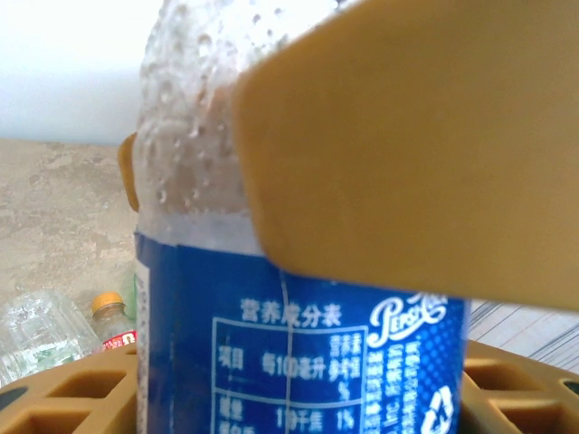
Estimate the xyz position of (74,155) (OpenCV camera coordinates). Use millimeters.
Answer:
(-345, -96, 571)

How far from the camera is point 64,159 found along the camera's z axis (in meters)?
0.551

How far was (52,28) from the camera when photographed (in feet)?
1.574

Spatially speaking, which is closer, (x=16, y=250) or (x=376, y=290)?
(x=376, y=290)

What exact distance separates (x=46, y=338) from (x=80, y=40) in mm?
431

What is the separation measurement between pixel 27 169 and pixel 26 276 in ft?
0.638

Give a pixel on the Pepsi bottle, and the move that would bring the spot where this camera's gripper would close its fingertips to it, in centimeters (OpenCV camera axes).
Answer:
(298, 344), offset (0.1, -1.7, -4.8)

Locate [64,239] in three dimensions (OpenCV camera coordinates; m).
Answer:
(-0.279, 0.031, 0.442)

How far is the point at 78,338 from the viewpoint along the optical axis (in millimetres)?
285

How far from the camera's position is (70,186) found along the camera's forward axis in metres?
0.514

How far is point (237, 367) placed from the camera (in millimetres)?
47

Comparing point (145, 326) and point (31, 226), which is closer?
point (145, 326)

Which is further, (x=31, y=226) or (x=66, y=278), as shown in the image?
(x=31, y=226)

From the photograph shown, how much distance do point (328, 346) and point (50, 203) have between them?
21.10 inches

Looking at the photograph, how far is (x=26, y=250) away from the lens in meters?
0.405

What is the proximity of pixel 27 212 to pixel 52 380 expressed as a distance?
478mm

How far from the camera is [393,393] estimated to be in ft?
0.155

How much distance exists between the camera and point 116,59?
0.559 meters
